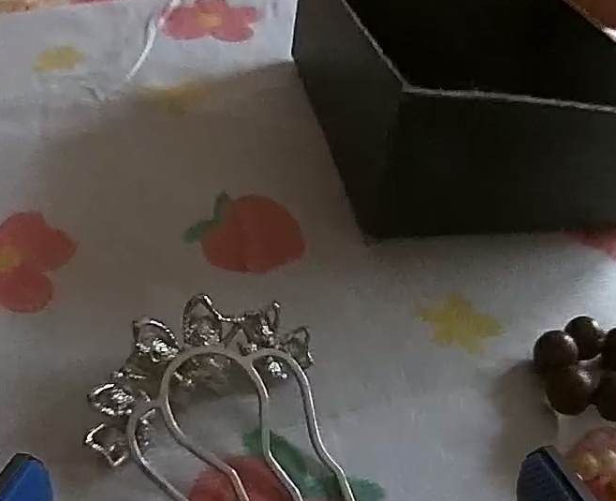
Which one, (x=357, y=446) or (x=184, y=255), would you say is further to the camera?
(x=184, y=255)

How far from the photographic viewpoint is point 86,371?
5.56 inches

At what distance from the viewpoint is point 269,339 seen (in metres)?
0.149

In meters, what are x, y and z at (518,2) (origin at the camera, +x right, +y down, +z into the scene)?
(0.105, -0.125, 0.256)

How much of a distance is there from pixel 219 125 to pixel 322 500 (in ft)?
0.490

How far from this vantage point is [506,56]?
0.270 meters

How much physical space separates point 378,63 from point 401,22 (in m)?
0.109

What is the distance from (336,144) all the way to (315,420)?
0.354 ft

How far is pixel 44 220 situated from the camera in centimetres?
17.6

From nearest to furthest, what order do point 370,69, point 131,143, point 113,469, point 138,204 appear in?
1. point 113,469
2. point 370,69
3. point 138,204
4. point 131,143

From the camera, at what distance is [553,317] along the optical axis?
0.176 m

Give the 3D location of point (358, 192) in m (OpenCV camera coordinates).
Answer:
(0.016, -0.019, 0.188)

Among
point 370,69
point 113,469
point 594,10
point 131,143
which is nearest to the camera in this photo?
point 113,469

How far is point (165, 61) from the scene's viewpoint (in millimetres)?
254

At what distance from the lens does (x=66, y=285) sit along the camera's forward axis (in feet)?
0.524

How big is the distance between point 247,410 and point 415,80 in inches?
7.48

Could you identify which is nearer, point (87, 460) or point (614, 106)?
point (87, 460)

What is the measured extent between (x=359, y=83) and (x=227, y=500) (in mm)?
128

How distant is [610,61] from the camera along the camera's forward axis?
219 millimetres

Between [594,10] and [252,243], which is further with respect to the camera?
[594,10]

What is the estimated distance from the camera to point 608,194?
19.2 cm

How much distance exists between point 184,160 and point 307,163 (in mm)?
45

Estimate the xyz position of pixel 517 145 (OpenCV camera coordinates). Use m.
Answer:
(0.064, -0.033, 0.166)
